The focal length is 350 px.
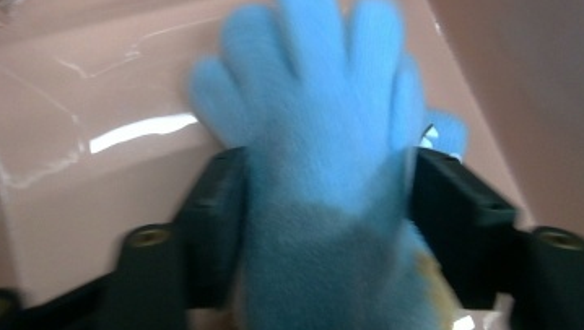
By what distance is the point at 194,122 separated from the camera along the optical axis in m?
0.132

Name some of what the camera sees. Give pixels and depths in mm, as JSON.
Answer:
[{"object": "blue glove", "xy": [321, 104], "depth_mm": 91}, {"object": "tray floor", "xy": [77, 80], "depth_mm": 130}]

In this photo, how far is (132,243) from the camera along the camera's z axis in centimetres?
6.4

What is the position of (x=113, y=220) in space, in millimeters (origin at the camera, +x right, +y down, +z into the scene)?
(-62, 19, 123)

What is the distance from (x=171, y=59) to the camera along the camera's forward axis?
0.135 metres

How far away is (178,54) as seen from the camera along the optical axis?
13.6 centimetres

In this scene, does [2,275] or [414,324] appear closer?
[414,324]

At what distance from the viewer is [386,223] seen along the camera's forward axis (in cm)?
8.7

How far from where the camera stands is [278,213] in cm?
8.4

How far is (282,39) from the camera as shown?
0.321 ft

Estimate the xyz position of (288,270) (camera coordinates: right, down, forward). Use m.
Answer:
(-0.001, 0.024, 0.080)

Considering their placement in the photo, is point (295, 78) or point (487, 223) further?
point (295, 78)

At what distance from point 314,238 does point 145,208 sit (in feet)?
0.235

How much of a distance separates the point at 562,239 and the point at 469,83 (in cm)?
10.3

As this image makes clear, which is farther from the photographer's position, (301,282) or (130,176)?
(130,176)

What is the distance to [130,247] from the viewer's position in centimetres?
6.3

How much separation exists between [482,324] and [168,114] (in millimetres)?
133
